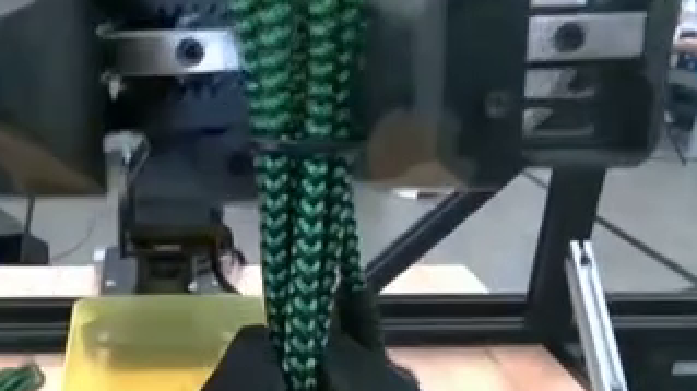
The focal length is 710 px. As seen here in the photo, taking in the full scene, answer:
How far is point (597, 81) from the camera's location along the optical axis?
0.555ft

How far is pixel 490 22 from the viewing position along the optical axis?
0.145 m

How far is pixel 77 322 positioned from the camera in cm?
53.3

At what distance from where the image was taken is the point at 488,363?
66.9 centimetres

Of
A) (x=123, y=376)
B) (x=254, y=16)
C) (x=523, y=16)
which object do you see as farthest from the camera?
(x=123, y=376)

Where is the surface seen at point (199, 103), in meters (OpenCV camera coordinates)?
(-0.035, -0.021, 0.164)

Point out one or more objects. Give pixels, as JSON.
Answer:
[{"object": "strands", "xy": [291, 357]}]

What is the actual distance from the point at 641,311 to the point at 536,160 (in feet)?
2.180

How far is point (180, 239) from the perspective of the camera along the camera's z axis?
0.596 meters

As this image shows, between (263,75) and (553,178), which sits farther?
(553,178)

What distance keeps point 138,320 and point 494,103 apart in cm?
49.6

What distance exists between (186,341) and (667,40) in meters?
0.507

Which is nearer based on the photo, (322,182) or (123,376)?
(322,182)

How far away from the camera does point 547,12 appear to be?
0.164m

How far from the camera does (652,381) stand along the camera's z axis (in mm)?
739

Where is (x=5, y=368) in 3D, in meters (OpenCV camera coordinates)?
(-0.284, 0.143, 0.543)

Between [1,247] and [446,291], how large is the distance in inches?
34.86

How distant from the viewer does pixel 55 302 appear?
2.105 ft
